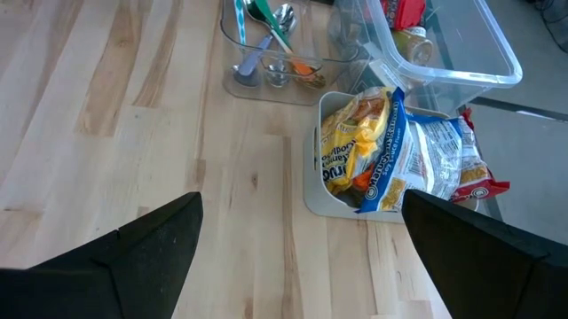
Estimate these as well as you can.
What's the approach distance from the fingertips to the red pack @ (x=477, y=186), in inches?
7.5 in
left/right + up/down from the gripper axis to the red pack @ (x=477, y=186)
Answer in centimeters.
20.5 cm to the right, 8.5 cm down
